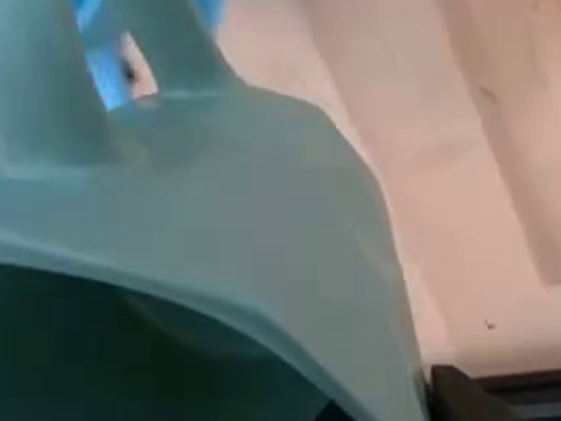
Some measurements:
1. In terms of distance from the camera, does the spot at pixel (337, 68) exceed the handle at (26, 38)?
Yes.
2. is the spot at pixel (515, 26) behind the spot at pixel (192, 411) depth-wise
Yes.
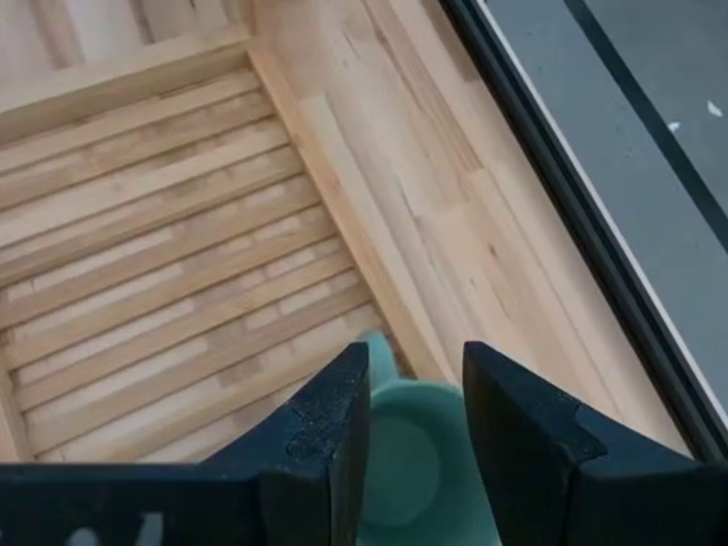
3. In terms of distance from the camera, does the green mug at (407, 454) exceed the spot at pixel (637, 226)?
No.
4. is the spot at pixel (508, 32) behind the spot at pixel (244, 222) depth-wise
Yes.
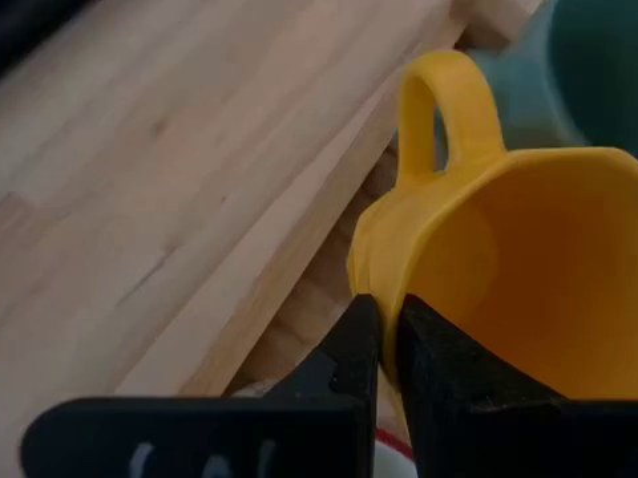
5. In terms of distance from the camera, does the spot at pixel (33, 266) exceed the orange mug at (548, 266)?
Yes.
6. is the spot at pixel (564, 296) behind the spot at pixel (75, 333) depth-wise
No.
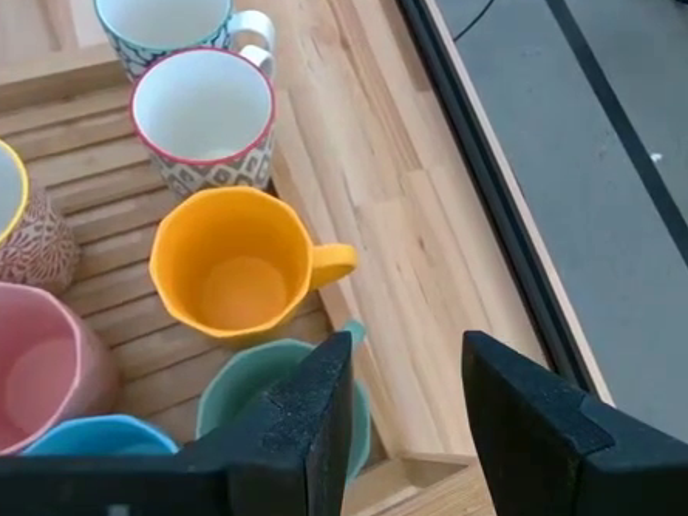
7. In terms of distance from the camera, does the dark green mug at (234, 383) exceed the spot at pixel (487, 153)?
No.
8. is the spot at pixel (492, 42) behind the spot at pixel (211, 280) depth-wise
Yes.
